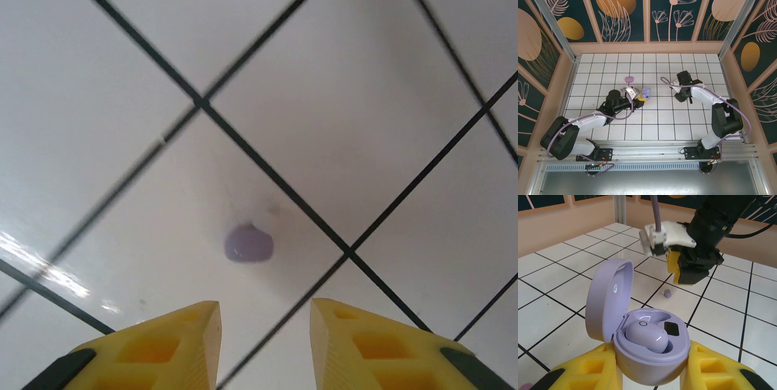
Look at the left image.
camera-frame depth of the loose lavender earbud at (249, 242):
14.6 cm
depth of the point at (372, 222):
15.9 cm
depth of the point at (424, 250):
17.1 cm
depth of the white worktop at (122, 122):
12.3 cm
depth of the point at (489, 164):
16.9 cm
